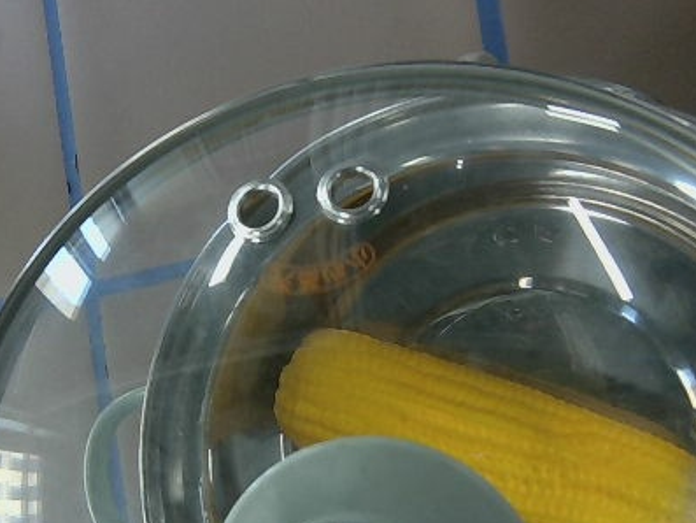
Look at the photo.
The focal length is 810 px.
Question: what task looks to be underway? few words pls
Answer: Probably covering or uncovering a pot

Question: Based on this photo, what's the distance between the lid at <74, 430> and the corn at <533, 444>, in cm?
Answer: About 13.5 cm.

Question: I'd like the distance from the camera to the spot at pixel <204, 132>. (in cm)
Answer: That's 20.8 cm.

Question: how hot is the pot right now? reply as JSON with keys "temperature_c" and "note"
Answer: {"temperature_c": null, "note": "can't tell temperature from a photo"}

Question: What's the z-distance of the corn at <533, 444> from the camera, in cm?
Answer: The corn at <533, 444> sits about 23.3 cm away.

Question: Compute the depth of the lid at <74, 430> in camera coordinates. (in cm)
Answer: Close to 23.5 cm.

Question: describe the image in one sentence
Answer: A yellow corn cob sits in a pot under a clear glass lid with a grey-green knob, on a greyish surface marked with blue tape lines.

